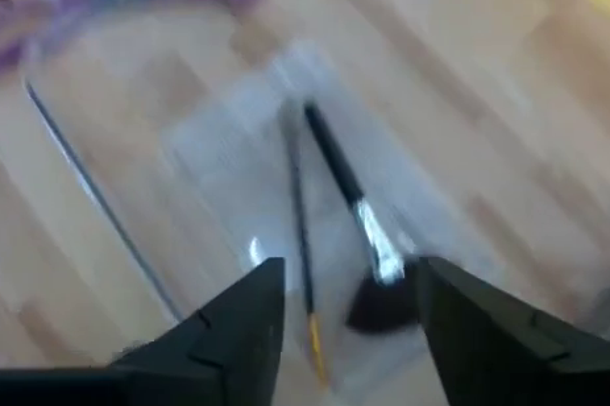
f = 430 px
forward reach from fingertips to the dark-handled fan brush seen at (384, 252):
130 mm
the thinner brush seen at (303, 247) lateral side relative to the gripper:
Left
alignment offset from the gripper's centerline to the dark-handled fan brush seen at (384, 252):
Right by 25 mm, down by 57 mm
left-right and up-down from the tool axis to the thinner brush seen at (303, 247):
Left by 22 mm, down by 58 mm
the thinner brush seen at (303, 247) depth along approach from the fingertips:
139 mm
